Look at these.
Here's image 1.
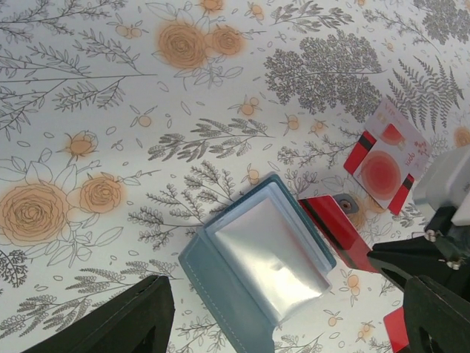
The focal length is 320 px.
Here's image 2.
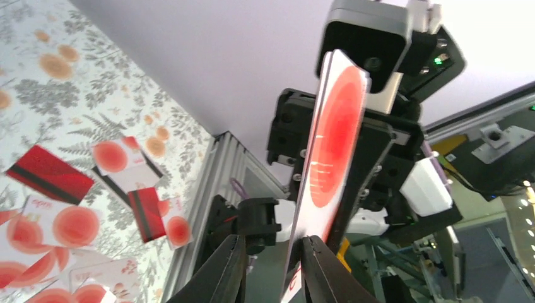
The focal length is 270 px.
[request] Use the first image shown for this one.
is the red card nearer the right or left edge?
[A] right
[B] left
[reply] [A]
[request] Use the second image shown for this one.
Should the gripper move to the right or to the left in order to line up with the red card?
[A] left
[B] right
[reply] [A]
